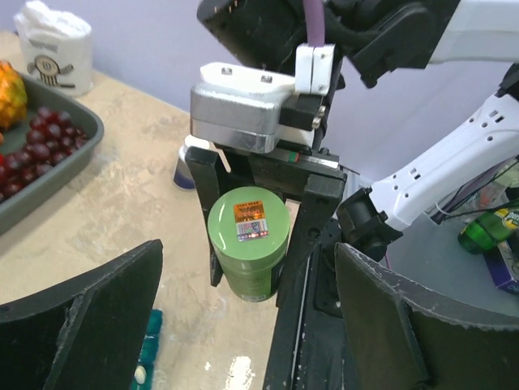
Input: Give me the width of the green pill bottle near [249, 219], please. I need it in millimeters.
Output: 44
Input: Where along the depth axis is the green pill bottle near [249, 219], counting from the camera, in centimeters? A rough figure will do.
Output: 19
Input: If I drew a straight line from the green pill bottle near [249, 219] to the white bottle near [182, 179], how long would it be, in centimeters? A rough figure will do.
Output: 36
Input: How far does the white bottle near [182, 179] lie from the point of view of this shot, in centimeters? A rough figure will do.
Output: 52
